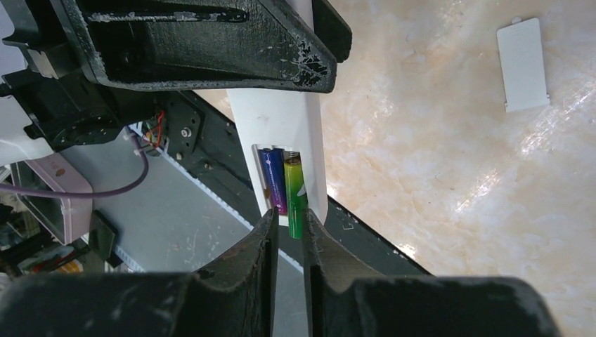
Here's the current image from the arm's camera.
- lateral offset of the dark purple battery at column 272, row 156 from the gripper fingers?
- The horizontal offset in the image from the tool tip to the dark purple battery at column 272, row 156 is 0.8 centimeters left.
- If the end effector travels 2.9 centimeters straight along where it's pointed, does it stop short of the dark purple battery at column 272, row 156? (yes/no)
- no
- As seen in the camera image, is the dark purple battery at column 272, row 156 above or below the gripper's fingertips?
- In the camera image, the dark purple battery at column 272, row 156 is above the gripper's fingertips.
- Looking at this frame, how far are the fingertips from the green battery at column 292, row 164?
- The green battery at column 292, row 164 sits 2.5 centimeters from the gripper's fingertips.
